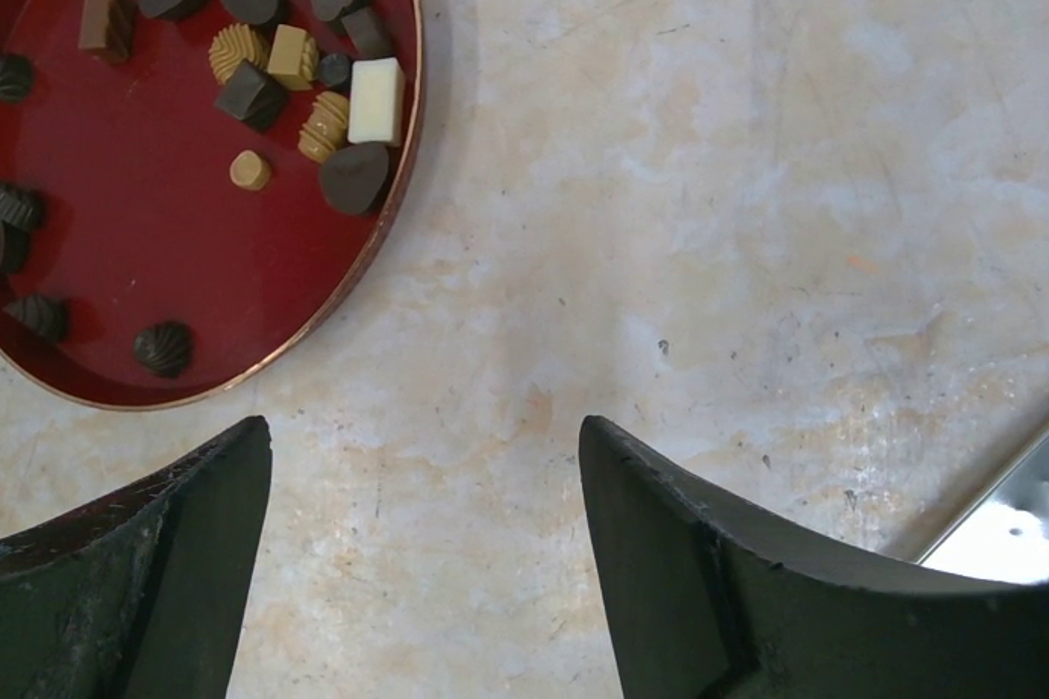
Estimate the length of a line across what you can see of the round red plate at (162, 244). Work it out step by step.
True span ≈ 20.1 cm
Edge pixels: (178, 23), (178, 402)
Span in the image = 402 - 23 = 379 px
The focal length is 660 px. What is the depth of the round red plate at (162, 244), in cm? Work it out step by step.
Depth = focal length · true span / span in the image = 660 · 20.1 / 379 = 35.0 cm
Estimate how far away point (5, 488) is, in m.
0.374
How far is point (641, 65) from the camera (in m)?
0.267
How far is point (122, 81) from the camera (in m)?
0.357
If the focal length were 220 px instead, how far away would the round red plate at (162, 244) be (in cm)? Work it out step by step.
Depth = focal length · true span / span in the image = 220 · 20.1 / 379 = 11.7 cm
